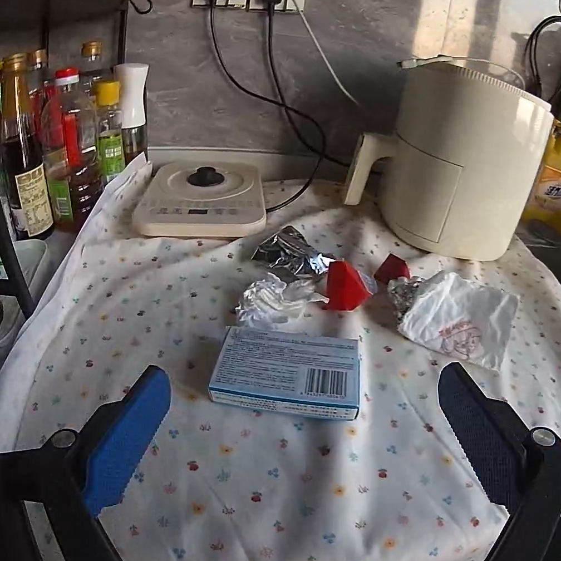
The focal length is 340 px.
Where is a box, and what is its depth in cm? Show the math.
Pixel: (298, 374)
Edges: (216, 365), (359, 381)
Apparent span = √((359 − 216)² + (381 − 365)²) = 144 px
Real span ≈ 10.2 cm
Distance = focal length × real span / apparent span = 340 × 10.2 / 144 = 24.1 cm
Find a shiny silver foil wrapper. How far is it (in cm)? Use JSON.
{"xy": [285, 254], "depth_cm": 37.1}
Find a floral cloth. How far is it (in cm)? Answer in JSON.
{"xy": [245, 512], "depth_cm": 16.9}
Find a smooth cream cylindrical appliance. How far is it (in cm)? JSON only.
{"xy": [464, 151], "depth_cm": 35.8}
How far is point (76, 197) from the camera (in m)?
0.364
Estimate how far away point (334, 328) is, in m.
0.308
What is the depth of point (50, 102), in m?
0.299
